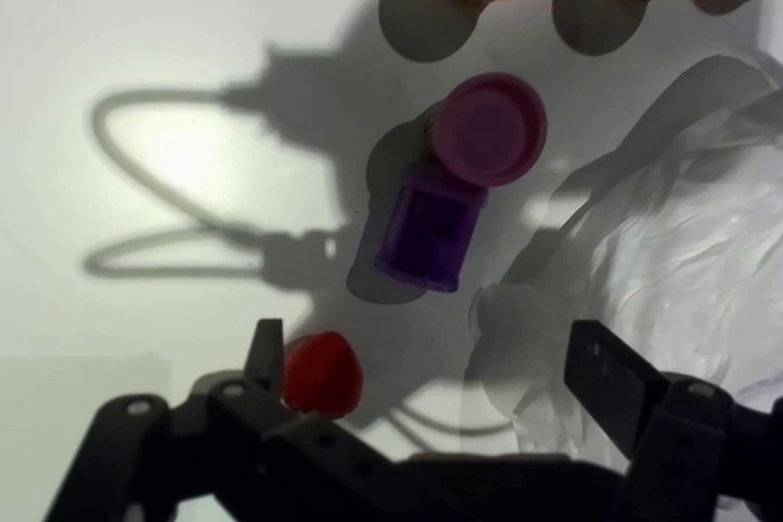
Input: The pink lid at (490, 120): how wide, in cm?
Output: Around 4.9 cm across.
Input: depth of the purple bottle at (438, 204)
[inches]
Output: I'd say 10.3 in.
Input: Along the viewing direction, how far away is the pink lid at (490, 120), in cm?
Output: Close to 23.9 cm.
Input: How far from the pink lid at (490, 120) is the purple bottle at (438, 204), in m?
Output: 0.045 m
